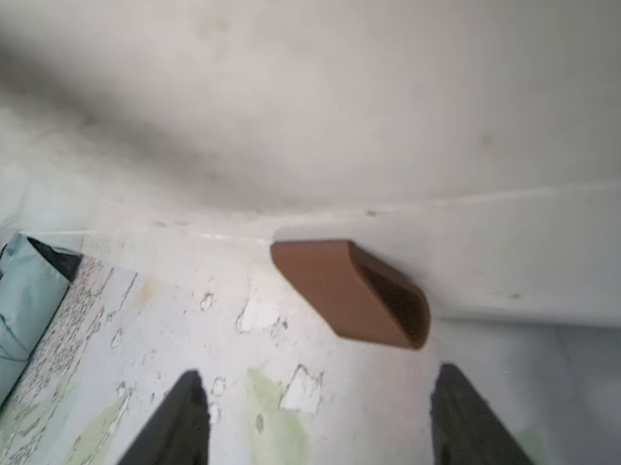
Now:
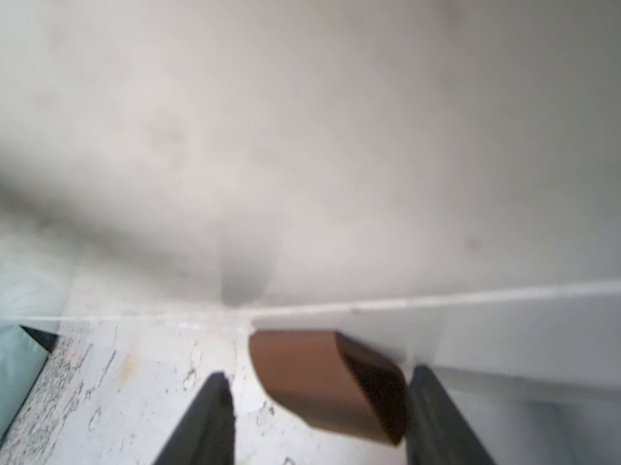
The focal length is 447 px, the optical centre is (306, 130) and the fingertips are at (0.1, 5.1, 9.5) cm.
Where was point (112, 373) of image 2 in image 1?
[132, 298]
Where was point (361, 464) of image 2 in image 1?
[370, 367]
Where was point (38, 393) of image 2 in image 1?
[61, 318]
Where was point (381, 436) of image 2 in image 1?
[394, 338]
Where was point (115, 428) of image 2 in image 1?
[136, 345]
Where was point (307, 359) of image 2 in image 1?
[324, 268]
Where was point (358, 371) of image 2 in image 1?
[372, 279]
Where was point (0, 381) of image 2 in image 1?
[26, 306]
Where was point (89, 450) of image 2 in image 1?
[112, 365]
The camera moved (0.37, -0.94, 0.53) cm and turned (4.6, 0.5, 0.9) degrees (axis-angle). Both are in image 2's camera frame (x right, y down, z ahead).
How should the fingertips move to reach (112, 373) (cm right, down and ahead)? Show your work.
In image 1: (132, 298)
Lens distortion: small, but non-square pixels can throw off triangulation
Estimated depth ≈ 21.2 cm
Right of the camera ≈ -9.2 cm
Down from the camera ≈ 10.8 cm
From the fingertips = (right, down, depth) − fingertips = (-9.2, 10.8, 21.2) − (0.1, 5.1, 9.5) = (-9.3, 5.7, 11.7) cm
Between the fingers? no
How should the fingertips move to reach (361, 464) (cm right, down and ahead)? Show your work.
In image 1: (370, 367)
Lens distortion: small
With the camera's turn undone = (370, 367) rotated by (-4.6, -0.5, -0.9) degrees = (373, 414)
Disparity in y = 414 − 464 = -50 px
Pixels from centre = 414 − 130 = 284 px
Depth = (focal length × move down − pixels from centre × move ahead) / disparity = (447 × (-0.94) − 284 × 0.53) / (-50) = (-420.18 − 150.52) / (-50) = -570.7 / (-50) = 11.4 cm
Right of the camera ≈ 1.4 cm
Down from the camera ≈ 8.0 cm
From the fingertips = (right, down, depth) − fingertips = (1.4, 8.0, 11.4) − (0.1, 5.1, 9.5) = (1.3, 2.9, 1.9) cm
Between the fingers? no
